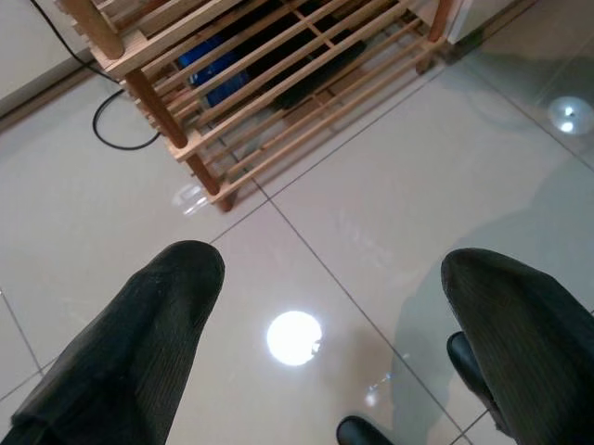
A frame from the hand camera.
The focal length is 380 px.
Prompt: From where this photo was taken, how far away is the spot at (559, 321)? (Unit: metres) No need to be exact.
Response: 0.06 m

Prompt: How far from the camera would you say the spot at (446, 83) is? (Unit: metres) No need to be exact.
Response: 0.85 m

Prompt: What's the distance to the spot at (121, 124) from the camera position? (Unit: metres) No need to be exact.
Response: 0.85 m

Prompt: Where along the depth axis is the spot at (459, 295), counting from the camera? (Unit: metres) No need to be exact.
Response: 0.09 m

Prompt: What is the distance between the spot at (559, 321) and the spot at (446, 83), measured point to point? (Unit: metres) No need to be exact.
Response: 0.90 m

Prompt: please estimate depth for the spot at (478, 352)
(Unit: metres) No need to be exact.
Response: 0.09 m

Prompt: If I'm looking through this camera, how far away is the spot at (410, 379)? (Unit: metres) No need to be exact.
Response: 0.66 m

